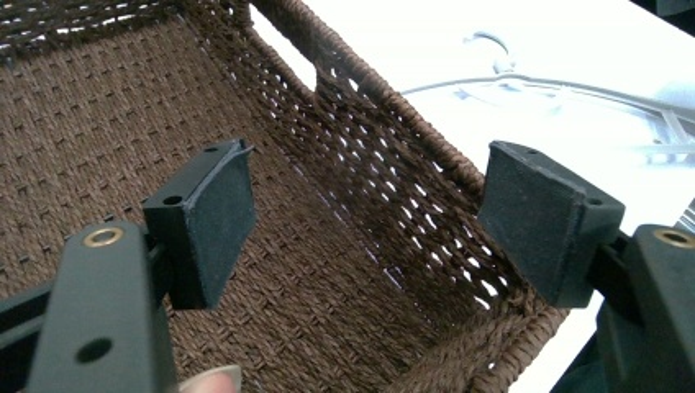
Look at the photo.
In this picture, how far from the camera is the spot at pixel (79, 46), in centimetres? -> ~29.5 cm
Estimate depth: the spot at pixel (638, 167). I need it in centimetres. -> ~33.1 cm
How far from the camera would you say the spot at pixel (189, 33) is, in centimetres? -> ~32.3 cm
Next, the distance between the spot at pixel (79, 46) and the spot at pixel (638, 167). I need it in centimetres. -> ~51.0 cm
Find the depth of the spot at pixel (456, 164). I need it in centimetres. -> ~14.1 cm
